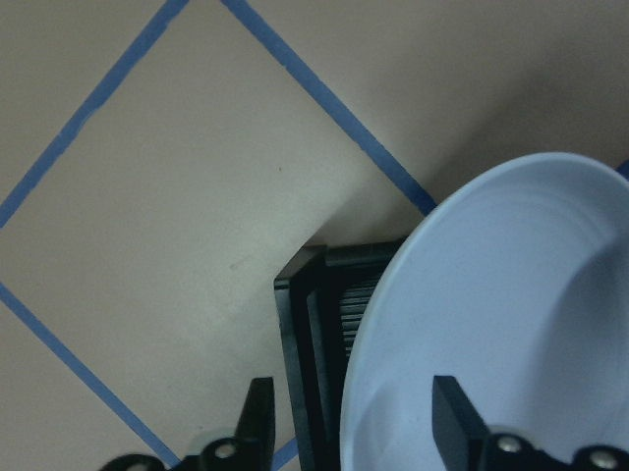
Q1. If I'm the end effector, what's the offset to the plate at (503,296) from my fingertips? In cm, please. Digits only. Positive means right and down and forward.
A1. 8, -2, 6

